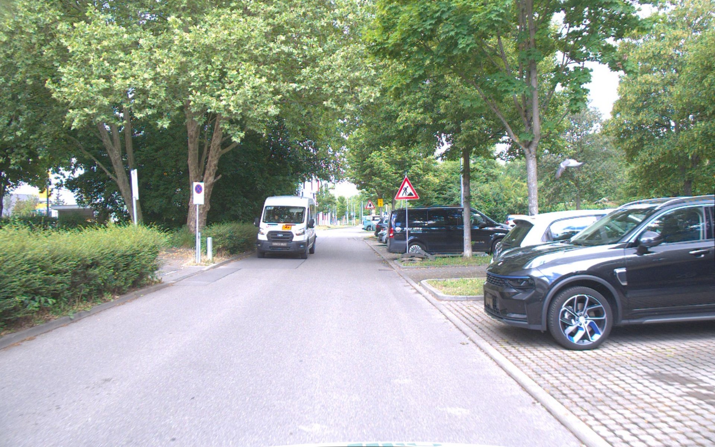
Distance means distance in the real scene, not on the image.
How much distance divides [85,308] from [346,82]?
11354mm

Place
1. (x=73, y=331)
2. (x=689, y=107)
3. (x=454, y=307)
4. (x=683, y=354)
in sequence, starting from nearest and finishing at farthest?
(x=683, y=354) < (x=73, y=331) < (x=454, y=307) < (x=689, y=107)

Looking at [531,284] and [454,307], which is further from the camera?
[454,307]

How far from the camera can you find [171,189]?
3045 centimetres

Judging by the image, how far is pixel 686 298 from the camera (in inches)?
271

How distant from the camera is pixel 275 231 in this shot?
77.5 feet

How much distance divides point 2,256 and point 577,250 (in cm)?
664

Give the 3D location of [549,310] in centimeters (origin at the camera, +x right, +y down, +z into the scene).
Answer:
(212, 98, 686)

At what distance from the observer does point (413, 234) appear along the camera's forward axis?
22.4 m

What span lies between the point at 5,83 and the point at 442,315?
20165mm

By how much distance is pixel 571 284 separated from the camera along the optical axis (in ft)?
23.7

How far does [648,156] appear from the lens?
124 feet

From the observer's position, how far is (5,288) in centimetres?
712

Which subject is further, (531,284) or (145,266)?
(145,266)

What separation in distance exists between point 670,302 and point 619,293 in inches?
31.0

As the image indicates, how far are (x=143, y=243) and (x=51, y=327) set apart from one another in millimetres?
3881

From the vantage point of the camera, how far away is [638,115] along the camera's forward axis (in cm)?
3783

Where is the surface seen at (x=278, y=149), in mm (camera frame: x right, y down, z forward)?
(-4963, -3900, 35203)

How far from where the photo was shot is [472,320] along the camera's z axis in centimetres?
909

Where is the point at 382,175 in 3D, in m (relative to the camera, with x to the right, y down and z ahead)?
(1.48, -3.23, 45.80)

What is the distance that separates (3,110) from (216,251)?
1168 centimetres

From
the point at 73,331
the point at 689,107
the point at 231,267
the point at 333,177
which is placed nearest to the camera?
the point at 73,331
